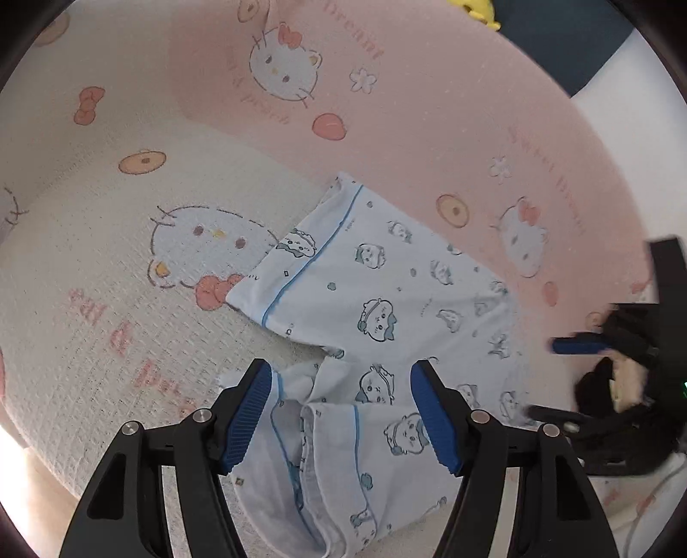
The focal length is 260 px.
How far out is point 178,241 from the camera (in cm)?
19.9

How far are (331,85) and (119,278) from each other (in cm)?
45.4

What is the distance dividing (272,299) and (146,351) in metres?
0.104

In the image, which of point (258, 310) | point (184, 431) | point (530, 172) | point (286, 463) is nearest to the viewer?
point (184, 431)

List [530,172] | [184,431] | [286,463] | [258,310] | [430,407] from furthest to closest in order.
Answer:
1. [530,172]
2. [258,310]
3. [286,463]
4. [430,407]
5. [184,431]

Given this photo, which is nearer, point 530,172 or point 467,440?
point 467,440

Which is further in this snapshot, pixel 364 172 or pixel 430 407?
pixel 364 172

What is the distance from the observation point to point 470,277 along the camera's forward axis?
0.344m

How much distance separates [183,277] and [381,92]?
1.438 ft

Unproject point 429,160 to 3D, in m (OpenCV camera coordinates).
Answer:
(0.157, -0.228, 0.414)

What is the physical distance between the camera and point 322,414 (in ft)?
0.549

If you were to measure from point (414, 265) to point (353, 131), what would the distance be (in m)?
0.285

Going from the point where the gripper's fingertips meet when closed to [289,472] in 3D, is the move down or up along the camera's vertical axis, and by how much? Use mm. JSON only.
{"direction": "down", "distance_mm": 81}

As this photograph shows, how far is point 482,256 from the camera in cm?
40.0

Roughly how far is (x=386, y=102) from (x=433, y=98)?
0.279ft

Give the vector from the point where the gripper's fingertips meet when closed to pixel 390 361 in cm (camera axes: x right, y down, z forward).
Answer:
(4.1, 2.6, 8.3)

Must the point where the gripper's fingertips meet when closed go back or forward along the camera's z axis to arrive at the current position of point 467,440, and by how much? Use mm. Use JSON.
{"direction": "back", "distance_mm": 62}

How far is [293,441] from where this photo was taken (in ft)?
0.488

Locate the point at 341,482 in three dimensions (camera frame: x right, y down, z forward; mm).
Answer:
(0, 132, 145)

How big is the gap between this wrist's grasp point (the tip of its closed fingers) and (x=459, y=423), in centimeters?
7.0

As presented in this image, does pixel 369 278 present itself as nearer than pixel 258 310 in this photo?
No

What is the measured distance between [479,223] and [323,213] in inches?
12.14

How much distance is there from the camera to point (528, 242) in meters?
0.438

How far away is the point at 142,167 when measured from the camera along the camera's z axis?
0.223m

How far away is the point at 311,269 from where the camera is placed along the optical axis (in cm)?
23.6

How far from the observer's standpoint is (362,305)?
23.5 centimetres

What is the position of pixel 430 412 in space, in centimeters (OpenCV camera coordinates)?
(3.4, 4.8, 9.0)
